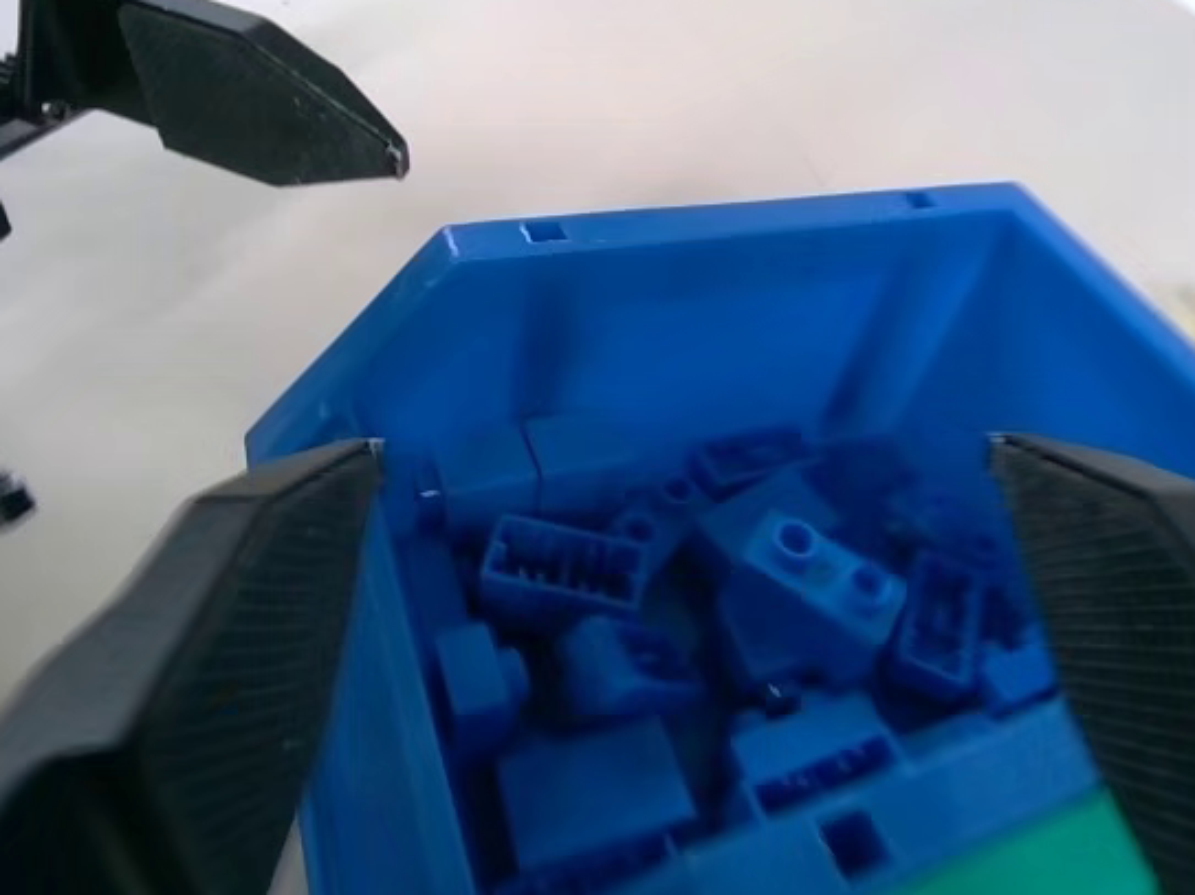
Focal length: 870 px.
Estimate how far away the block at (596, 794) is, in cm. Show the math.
Physical size ≈ 3.3 cm
Opposite edges: (505, 817), (680, 773)
Size in the image = √((680 - 505)² + (817 - 773)²) = 180 px
Depth = focal length × physical size / size in the image = 870 × 3.3 / 180 = 15.9 cm
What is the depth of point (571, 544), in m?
0.185
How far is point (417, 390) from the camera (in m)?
0.175
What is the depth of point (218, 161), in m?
0.159
